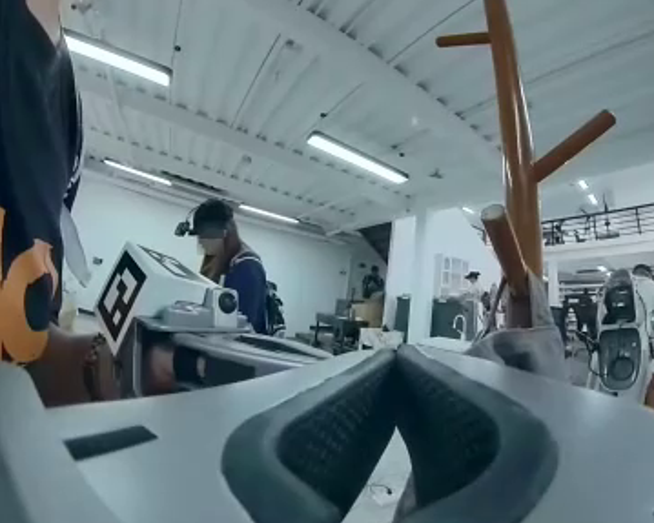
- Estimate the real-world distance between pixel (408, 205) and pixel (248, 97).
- About 262.9 centimetres
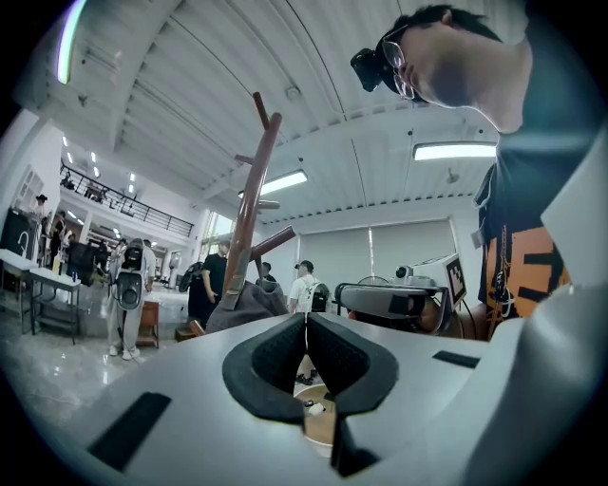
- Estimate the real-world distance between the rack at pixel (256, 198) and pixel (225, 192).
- About 285.5 centimetres
